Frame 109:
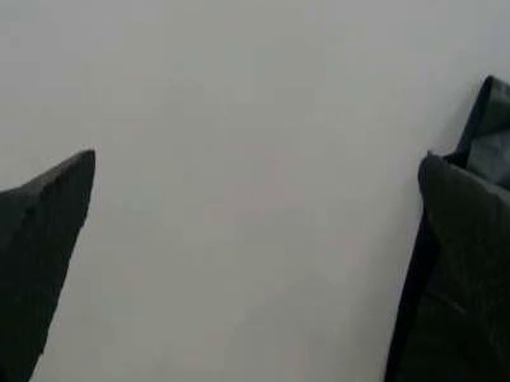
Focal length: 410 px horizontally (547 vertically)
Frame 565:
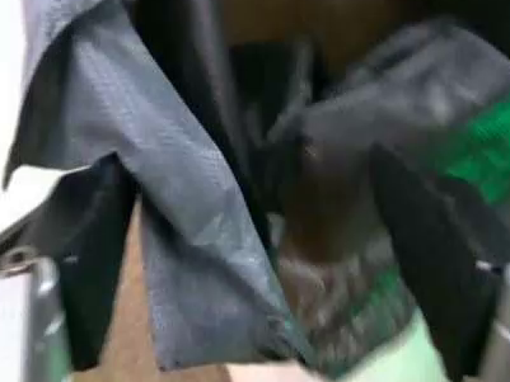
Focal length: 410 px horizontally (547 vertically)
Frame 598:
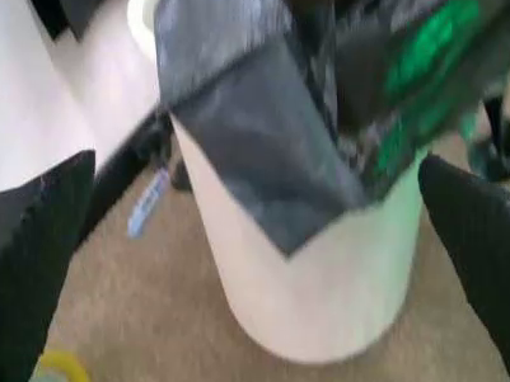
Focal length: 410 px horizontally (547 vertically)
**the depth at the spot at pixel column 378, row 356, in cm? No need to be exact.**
41

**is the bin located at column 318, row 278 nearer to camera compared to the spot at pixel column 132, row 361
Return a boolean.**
True

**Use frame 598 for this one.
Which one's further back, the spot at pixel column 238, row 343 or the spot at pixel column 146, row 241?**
spot at pixel column 146, row 241

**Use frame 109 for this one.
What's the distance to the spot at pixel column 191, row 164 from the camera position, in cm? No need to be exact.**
53

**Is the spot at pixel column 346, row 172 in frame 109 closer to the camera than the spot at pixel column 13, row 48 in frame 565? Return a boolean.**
False

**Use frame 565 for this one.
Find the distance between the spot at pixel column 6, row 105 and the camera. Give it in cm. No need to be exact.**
43

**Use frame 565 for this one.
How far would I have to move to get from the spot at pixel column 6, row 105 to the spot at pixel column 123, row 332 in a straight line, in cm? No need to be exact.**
22

